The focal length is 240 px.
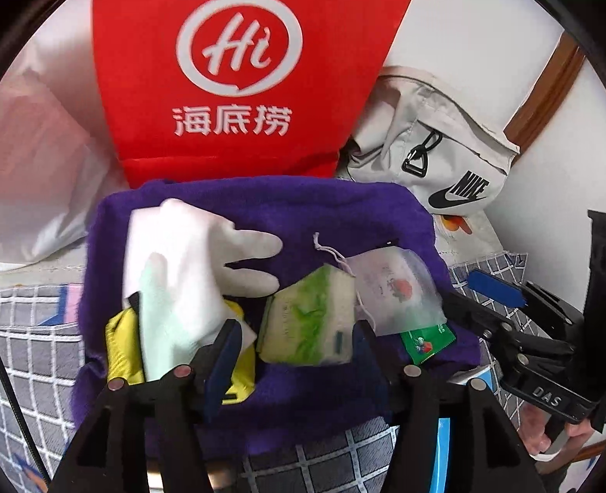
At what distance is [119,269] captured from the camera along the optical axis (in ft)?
0.512

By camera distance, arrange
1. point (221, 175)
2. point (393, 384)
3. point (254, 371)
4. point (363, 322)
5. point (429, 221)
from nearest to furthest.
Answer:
point (393, 384) < point (363, 322) < point (254, 371) < point (221, 175) < point (429, 221)

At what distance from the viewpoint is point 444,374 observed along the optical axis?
0.531ft

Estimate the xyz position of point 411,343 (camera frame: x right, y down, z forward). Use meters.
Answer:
(0.103, 0.090, 0.195)

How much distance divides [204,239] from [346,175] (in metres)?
0.245

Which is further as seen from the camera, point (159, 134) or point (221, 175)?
point (221, 175)

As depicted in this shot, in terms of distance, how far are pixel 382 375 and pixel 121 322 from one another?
14.8cm

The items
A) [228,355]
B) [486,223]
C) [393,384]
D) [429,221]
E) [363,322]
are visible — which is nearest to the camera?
[393,384]

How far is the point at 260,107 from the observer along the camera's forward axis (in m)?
0.164

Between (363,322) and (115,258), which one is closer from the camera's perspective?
(363,322)

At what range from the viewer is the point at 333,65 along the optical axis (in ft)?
0.468

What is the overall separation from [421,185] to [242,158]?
21.2cm

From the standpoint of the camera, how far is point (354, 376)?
171 mm

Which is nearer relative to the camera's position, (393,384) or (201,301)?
(393,384)

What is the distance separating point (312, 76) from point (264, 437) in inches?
9.92

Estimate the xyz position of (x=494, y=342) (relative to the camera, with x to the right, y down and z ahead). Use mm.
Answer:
(117, 55, 100)

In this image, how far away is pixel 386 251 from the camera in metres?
0.233

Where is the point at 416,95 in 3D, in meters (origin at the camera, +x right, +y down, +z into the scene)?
(0.120, -0.162, 0.194)

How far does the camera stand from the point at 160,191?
17.7 centimetres

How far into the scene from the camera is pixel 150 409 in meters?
0.056

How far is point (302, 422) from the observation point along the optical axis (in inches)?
4.83

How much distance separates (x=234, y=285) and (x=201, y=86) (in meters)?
0.149

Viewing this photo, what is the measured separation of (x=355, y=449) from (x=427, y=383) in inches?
5.69
